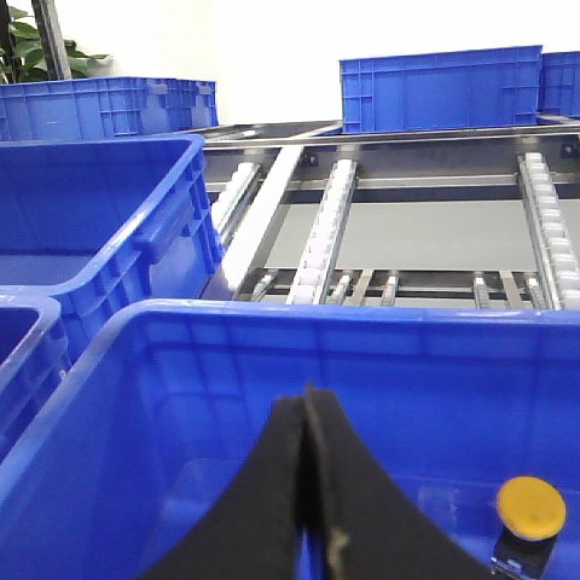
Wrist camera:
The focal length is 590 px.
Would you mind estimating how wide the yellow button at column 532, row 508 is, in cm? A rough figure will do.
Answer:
4
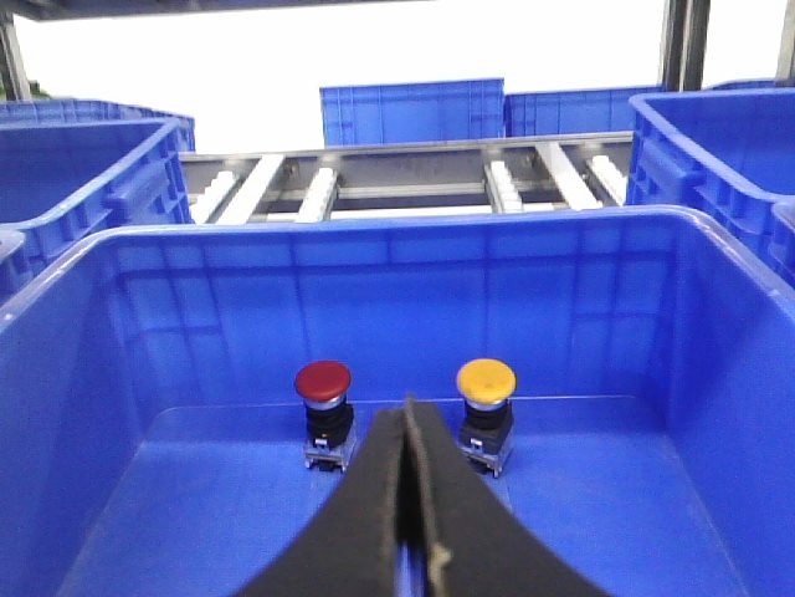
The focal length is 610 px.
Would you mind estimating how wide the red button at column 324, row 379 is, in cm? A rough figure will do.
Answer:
4
